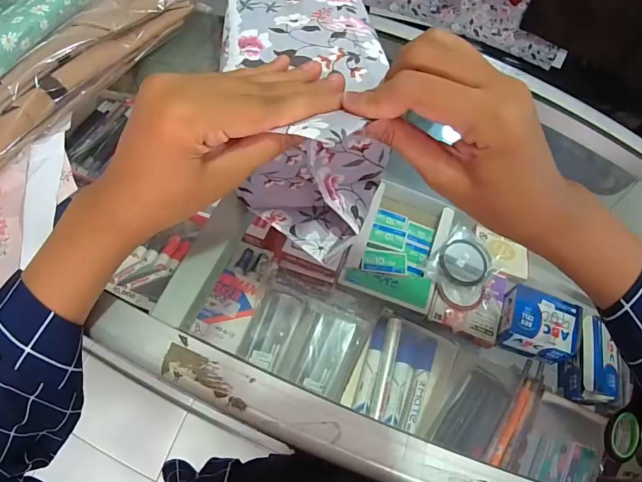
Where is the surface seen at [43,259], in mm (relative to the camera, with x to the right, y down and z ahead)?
(-150, 7, 201)

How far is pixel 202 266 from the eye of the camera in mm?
265

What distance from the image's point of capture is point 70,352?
0.206 metres

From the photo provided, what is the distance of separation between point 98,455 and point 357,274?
1.281 metres

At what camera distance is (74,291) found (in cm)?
20.1

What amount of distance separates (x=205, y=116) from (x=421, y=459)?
0.655ft

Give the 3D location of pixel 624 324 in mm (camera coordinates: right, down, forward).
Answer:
(165, 40, 190)

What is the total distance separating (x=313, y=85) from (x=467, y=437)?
373mm

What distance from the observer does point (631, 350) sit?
19.2 cm

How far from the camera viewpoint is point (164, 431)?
1112 millimetres

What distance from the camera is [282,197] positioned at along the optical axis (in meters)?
0.275

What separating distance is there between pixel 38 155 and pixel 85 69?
81 mm

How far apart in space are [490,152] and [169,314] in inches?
7.68

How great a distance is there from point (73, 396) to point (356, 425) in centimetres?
16.9

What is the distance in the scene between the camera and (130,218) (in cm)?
19.9

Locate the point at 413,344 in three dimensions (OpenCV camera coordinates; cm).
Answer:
(10.1, 11.1, 45.4)

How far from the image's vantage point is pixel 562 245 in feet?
0.611

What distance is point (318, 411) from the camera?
8.51 inches
